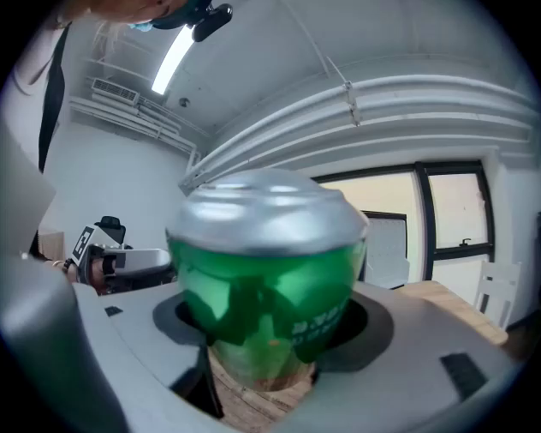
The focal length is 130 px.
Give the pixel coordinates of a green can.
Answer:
(267, 279)

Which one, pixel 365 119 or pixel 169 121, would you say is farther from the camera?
pixel 169 121

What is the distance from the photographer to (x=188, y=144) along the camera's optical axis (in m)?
2.172

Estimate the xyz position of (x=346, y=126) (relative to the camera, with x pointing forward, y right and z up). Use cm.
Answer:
(90.6, 67.3, 79.7)

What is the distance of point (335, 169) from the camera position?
1249 mm

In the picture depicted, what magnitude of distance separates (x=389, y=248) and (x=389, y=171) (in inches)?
37.81

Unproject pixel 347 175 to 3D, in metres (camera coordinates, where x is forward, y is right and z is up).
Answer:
(1.277, 0.865, 0.456)

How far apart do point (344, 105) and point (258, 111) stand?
1.592 meters

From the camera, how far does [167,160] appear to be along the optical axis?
6.805ft

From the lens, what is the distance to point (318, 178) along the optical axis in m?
1.484

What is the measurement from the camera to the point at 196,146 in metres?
2.304

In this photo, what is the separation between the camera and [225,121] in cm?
226.0

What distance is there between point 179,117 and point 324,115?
114.99 inches

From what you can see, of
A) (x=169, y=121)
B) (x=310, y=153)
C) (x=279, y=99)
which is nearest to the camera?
(x=310, y=153)

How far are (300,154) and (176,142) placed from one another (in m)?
2.502

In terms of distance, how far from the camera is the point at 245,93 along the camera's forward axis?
1.650 metres

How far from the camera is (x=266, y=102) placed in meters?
1.734

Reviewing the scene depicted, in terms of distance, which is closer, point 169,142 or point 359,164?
point 359,164
